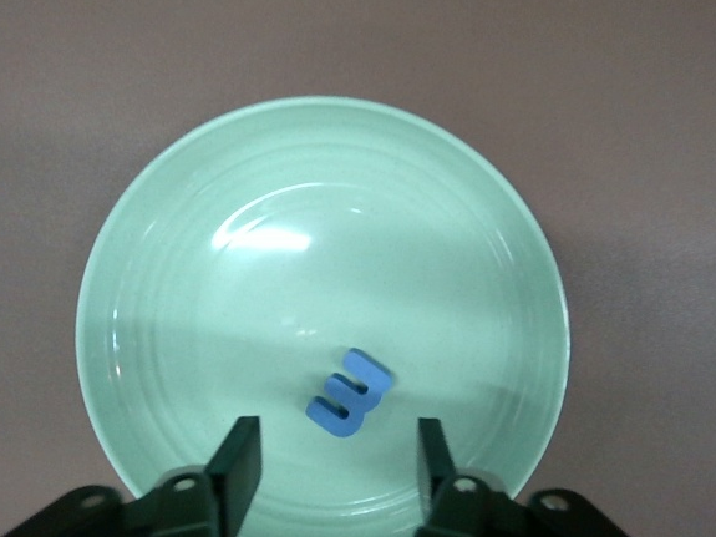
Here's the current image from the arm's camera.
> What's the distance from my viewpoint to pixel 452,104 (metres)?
0.211
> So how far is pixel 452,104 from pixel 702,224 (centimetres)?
12.3
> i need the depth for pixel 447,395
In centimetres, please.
21.3
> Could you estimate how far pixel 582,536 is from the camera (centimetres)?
9.4
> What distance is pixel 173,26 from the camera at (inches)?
8.4
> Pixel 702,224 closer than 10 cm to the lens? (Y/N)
N.
